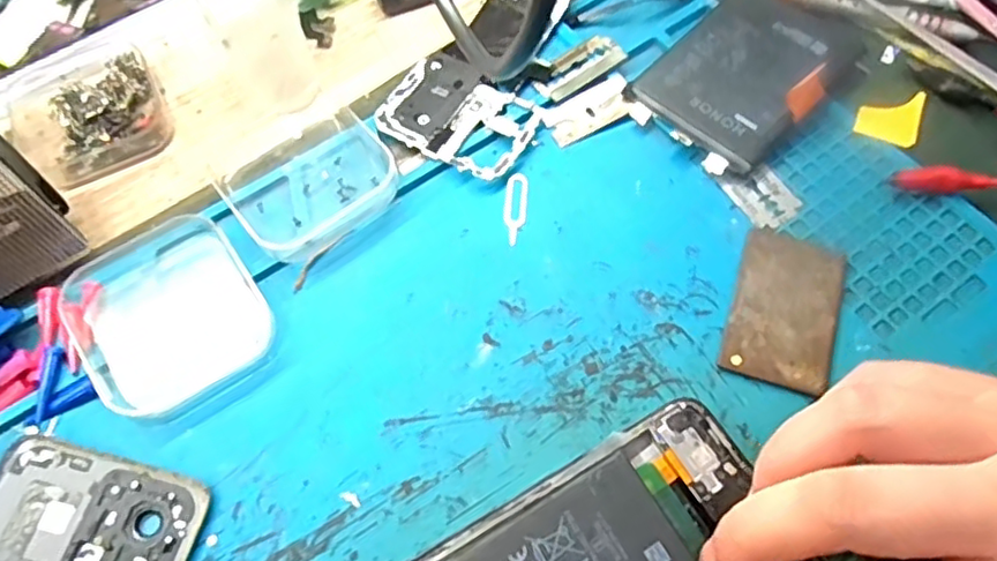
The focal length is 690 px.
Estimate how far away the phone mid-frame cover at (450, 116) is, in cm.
29.9
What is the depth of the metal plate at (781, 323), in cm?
25.5
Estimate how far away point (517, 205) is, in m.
0.28
